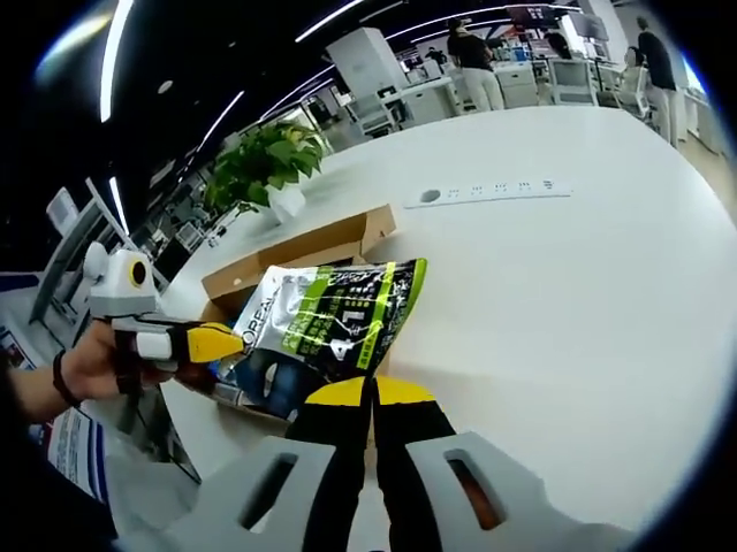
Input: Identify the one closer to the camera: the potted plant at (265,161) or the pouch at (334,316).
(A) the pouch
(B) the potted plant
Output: A
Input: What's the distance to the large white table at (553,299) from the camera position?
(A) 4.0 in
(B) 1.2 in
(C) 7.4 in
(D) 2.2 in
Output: C
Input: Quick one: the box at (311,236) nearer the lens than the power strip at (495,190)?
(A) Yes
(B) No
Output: B
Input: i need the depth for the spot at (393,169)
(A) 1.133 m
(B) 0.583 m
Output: B
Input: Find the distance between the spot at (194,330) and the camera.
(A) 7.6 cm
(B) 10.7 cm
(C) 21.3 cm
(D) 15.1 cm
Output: D
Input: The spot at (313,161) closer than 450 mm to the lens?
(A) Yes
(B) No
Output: B
